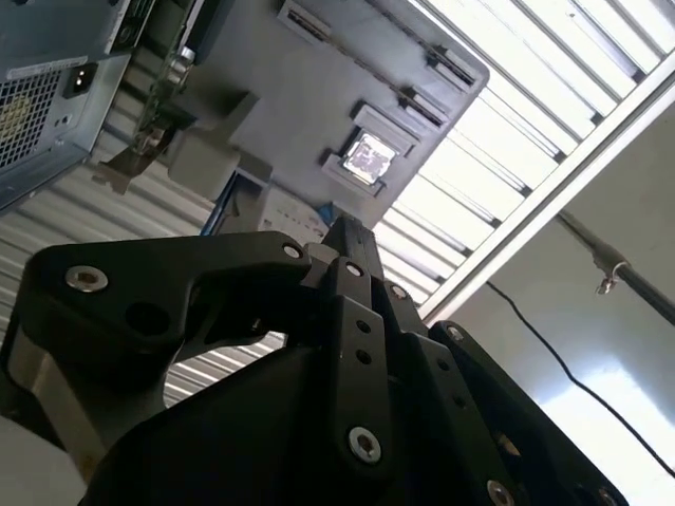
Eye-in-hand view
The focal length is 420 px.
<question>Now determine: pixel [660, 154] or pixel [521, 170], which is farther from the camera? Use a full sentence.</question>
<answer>Between pixel [660, 154] and pixel [521, 170], the object deeper in the scene is pixel [660, 154].</answer>
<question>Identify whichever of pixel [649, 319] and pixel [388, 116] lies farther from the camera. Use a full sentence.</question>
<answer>When pixel [649, 319] and pixel [388, 116] are compared by camera distance, the farther is pixel [649, 319].</answer>
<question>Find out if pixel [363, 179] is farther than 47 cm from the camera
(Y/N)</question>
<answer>N.</answer>
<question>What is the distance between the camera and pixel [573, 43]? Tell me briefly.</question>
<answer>The distance from the camera to pixel [573, 43] is 31.7 cm.</answer>
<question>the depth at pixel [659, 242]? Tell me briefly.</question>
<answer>The camera's distance to pixel [659, 242] comes out to 126.5 cm.</answer>
